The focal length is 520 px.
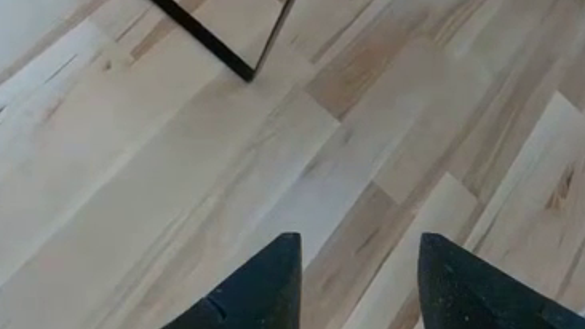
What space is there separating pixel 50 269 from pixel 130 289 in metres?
0.047

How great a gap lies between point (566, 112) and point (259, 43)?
0.935 ft

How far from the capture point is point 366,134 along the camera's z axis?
0.393 meters

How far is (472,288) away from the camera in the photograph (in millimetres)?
77

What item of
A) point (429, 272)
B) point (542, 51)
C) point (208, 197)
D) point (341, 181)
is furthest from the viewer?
point (542, 51)

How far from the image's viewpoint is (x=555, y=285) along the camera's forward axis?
1.330 feet

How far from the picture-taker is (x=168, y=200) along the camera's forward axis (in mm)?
339

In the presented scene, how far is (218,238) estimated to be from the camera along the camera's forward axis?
34.1 centimetres

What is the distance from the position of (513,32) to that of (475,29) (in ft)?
0.138

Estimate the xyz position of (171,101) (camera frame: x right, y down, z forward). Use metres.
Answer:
(-0.081, -0.043, 0.357)

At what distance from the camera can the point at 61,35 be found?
0.347 meters

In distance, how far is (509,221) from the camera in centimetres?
40.9

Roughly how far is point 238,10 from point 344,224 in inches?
6.95

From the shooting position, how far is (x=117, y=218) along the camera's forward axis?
327 mm

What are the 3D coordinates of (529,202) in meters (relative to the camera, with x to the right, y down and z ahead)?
(0.197, 0.031, 0.419)

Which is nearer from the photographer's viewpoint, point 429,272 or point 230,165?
point 429,272

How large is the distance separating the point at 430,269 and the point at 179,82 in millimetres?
296

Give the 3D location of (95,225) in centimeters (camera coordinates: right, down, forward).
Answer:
(-12.0, 3.8, 32.3)

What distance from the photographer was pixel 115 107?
0.345m

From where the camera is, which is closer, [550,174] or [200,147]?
[200,147]

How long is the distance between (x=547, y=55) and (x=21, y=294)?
461 mm

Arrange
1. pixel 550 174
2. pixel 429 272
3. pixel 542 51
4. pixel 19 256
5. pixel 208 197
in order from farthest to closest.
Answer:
pixel 542 51, pixel 550 174, pixel 208 197, pixel 19 256, pixel 429 272

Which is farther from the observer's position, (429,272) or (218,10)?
(218,10)
